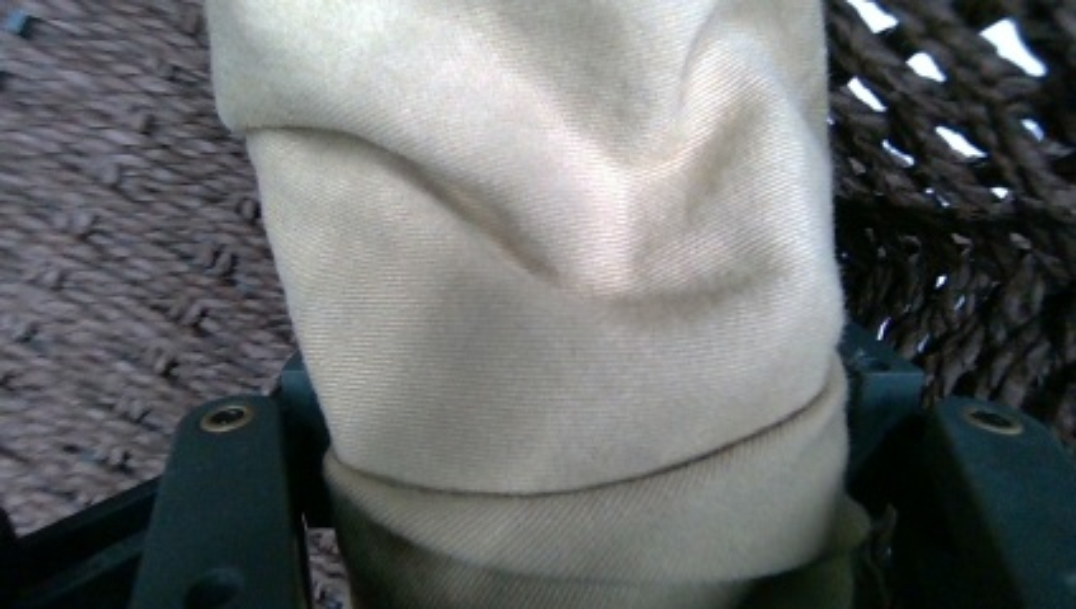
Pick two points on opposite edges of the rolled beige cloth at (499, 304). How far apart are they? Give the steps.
Physical size ~ 6.7 cm
Edges: (288, 304), (841, 304)
Size in pixels = 841 - 288 = 553 px
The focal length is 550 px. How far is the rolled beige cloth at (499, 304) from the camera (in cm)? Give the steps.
Depth = focal length * physical size / size in pixels = 550 * 6.7 / 553 = 6.7 cm
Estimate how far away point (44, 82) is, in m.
0.110
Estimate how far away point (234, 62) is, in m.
0.063
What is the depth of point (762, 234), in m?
0.062
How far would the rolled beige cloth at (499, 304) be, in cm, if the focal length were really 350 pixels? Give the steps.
Depth = focal length * physical size / size in pixels = 350 * 6.7 / 553 = 4.2 cm
